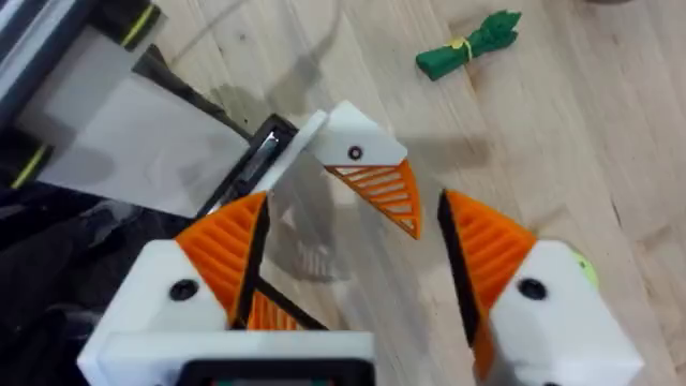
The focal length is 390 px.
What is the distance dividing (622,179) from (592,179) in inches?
1.19

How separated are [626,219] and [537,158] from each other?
0.373 feet

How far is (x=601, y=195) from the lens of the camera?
1.340 ft

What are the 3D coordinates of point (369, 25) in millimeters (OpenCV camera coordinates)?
(22, -167, 404)

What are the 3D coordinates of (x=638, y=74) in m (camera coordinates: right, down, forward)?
(0.293, -0.114, 0.395)

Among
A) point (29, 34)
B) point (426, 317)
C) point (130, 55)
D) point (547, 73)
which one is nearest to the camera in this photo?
point (29, 34)

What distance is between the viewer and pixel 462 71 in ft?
1.32

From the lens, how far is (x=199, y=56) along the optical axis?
1.363ft

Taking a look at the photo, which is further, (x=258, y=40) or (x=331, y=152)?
(x=258, y=40)

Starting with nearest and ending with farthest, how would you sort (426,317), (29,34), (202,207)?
1. (29,34)
2. (202,207)
3. (426,317)

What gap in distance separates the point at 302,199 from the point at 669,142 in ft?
1.26

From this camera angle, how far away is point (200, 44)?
41.4cm

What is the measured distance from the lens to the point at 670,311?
1.368 ft

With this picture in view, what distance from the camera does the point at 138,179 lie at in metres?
0.18

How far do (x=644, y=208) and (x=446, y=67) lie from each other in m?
0.26

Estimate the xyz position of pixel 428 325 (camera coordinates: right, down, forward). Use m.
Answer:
(0.089, 0.153, 0.433)

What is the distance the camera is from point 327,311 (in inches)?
17.26

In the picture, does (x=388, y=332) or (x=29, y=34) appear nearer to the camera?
(x=29, y=34)

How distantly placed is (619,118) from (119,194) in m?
0.45

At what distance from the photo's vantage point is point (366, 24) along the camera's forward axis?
1.325ft

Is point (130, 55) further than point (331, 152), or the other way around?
point (331, 152)

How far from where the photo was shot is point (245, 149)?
226 millimetres

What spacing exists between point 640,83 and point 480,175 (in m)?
0.18
